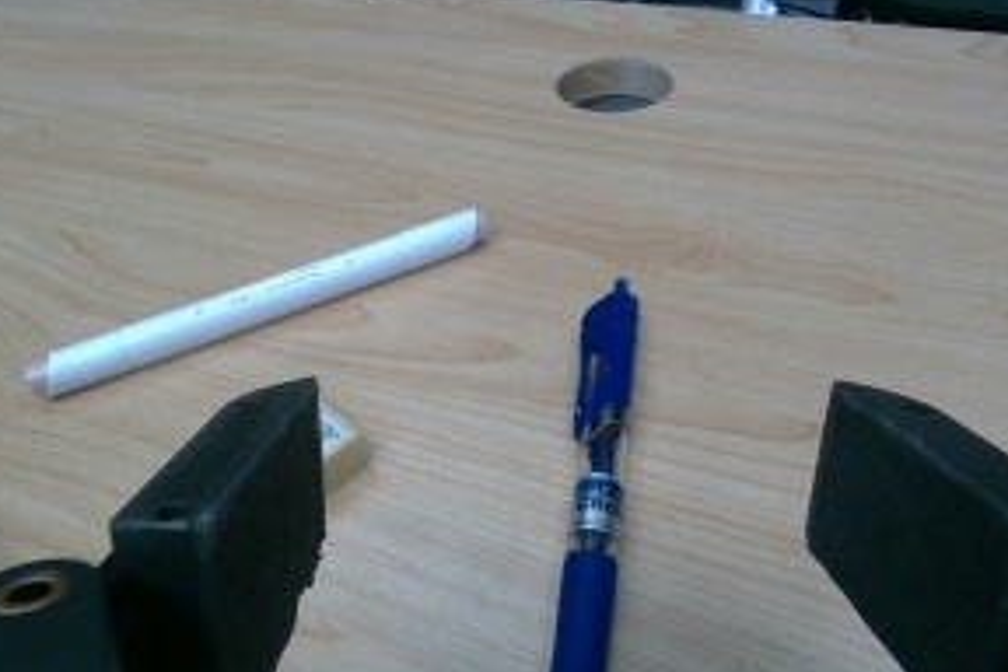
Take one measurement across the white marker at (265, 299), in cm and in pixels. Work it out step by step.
Physical size ≈ 14.4 cm
Edges: (31, 383), (486, 221)
Size in pixels = sqrt((486 - 31)^2 + (383 - 221)^2) = 483 px
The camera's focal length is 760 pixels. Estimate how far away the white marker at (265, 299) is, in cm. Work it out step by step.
Depth = focal length * physical size / size in pixels = 760 * 14.4 / 483 = 22.7 cm
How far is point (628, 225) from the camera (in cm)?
25.7
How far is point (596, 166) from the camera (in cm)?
28.4
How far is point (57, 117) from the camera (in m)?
0.356
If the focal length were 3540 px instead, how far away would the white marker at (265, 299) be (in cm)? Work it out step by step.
Depth = focal length * physical size / size in pixels = 3540 * 14.4 / 483 = 105.5 cm
